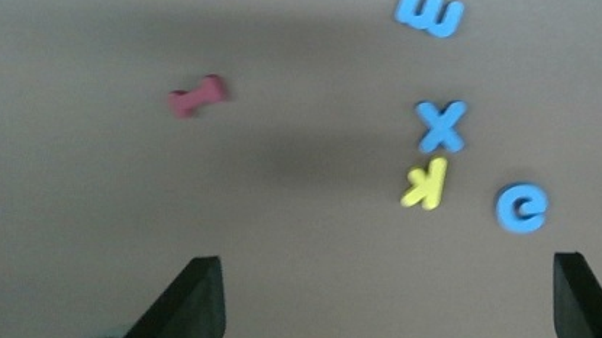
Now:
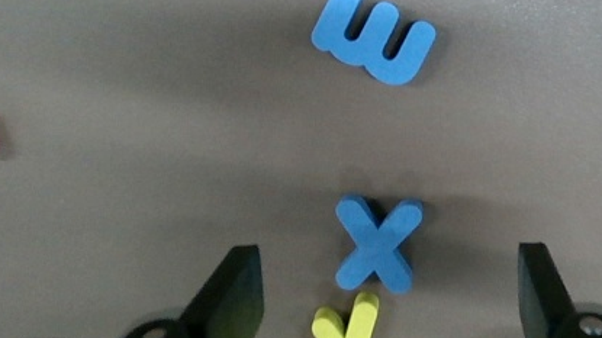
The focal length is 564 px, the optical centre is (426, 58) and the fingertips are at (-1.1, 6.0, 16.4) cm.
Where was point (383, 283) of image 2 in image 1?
[446, 148]
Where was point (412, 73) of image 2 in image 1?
[453, 29]
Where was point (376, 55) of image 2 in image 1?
[431, 22]
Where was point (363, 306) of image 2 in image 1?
[436, 162]
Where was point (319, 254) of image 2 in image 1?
[408, 136]
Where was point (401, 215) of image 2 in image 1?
[453, 108]
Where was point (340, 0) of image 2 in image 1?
out of view
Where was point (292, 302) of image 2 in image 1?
[394, 165]
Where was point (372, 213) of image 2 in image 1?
[436, 109]
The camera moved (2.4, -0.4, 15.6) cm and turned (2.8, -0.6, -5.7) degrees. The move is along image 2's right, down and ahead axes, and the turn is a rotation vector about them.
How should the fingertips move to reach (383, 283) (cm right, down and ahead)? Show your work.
Match in image 1: (446, 148)
Lens distortion: small
Without the rotation = (446, 148) rotated by (-2.8, 0.6, 5.7) degrees = (442, 178)
Shift in y = 178 − 283 = -105 px
Pixels from centre = 178 − 58 = 120 px
Depth = (focal length × move down − pixels from centre × move ahead) / shift = (564 × (-0.4) − 120 × 15.6) / (-105) = (-225.6 − 1872) / (-105) = -2097.6 / (-105) = 20.0 cm
Right of the camera = (x − centre x) × depth / focal length = (383 − 426) × 20.0 / 564 = -1.5 cm
Down from the camera = (y − centre y) × depth / focal length = (283 − 58) × 20.0 / 564 = 8.0 cm
From the fingertips = (right, down, depth) − fingertips = (-1.5, 8.0, 20.0) − (-1.1, 6.0, 16.4) = (-0.4, 2.0, 3.6) cm
Is that point where the fingertips would close? no
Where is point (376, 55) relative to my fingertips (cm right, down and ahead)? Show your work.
Match in image 1: (431, 22)
Lens distortion: small
Without the rotation = (431, 22) rotated by (-2.8, 0.6, 5.7) degrees = (439, 51)
Shift in x = 439 − 376 = 63 px
Pixels from centre = 439 − 426 = 13 px
Depth = (focal length × move right − pixels from centre × move ahead) / shift = (564 × 2.4 − 13 × 15.6) / 63 = (1353.6 − 202.8) / 63 = 1150.8 / 63 = 18.3 cm
Right of the camera = (x − centre x) × depth / focal length = (376 − 426) × 18.3 / 564 = -1.6 cm
Down from the camera = (y − centre y) × depth / focal length = (55 − 58) × 18.3 / 564 = -0.1 cm
From the fingertips = (right, down, depth) − fingertips = (-1.6, -0.1, 18.3) − (-1.1, 6.0, 16.4) = (-0.5, -6.1, 1.9) cm
Is that point where the fingertips would close? no
